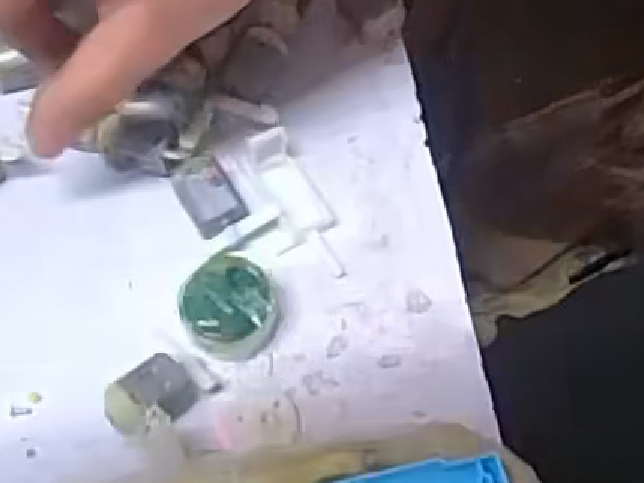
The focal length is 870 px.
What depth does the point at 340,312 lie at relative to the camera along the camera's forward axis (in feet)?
1.026

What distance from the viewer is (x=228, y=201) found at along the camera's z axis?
313 mm

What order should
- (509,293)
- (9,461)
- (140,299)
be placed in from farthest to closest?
(509,293) > (140,299) > (9,461)

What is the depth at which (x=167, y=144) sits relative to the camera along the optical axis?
1.057 ft

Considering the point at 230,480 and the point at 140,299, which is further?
the point at 140,299

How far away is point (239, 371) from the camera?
0.980 ft

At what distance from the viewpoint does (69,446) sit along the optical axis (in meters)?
0.283

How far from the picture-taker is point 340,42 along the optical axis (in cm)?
35.9

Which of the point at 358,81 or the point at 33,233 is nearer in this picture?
the point at 33,233

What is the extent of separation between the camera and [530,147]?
70.5cm

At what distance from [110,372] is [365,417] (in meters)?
0.090

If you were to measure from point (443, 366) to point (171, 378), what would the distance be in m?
0.094

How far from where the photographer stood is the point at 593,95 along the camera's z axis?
0.678 m

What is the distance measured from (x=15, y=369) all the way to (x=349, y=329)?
11.9 centimetres

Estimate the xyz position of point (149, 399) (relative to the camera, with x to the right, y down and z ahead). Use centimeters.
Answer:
(-5.6, 5.1, 27.5)

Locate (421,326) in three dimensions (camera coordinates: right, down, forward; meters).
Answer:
(0.035, 0.030, 0.312)

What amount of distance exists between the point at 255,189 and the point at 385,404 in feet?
0.305

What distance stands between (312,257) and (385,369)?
49mm

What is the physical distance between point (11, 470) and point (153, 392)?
0.056 m

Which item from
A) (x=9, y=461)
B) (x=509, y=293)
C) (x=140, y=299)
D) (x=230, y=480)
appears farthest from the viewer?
(x=509, y=293)

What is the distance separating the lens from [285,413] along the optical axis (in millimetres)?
290

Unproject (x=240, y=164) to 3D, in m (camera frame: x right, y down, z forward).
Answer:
(-0.031, -0.029, 0.331)
